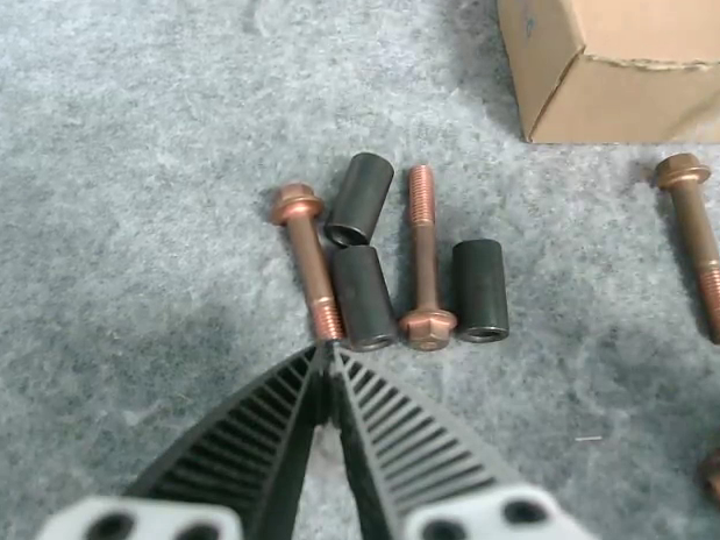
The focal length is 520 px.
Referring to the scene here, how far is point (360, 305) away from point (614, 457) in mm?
97

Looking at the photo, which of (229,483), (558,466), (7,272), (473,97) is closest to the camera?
(229,483)

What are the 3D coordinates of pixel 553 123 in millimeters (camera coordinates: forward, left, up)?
(208, -76, 58)

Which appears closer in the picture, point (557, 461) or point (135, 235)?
point (557, 461)

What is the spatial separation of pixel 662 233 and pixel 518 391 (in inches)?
3.53

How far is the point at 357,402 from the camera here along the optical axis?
103 mm

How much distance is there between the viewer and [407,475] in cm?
8.3

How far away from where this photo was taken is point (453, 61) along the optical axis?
0.24 m

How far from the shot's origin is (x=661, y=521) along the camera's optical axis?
0.17m

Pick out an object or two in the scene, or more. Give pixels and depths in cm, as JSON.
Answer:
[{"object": "loose bolt", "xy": [697, 242], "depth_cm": 19.8}]

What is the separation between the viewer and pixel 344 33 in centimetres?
24.3

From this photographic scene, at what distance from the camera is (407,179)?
0.698 feet

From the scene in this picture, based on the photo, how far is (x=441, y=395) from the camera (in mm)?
179

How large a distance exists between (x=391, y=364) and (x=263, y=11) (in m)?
0.18

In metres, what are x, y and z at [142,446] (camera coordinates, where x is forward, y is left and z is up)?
(0.168, 0.069, -0.056)

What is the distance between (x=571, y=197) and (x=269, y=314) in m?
0.13

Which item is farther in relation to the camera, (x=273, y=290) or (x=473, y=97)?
(x=473, y=97)

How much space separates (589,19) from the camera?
25.0 centimetres
